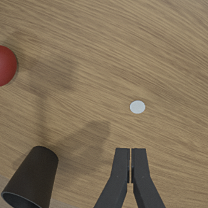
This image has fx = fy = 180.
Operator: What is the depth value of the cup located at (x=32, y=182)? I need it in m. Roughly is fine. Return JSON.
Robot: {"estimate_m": 0.23}
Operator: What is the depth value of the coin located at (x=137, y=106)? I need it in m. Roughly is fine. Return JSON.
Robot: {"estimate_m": 0.23}
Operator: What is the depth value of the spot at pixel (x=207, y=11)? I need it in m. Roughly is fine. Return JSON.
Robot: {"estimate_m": 0.15}
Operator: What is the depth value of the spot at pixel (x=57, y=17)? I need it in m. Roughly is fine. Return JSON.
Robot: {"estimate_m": 0.18}
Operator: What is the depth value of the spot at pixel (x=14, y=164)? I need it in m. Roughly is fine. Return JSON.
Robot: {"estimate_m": 0.35}
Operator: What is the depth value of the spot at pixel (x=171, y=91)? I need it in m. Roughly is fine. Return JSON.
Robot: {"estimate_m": 0.21}
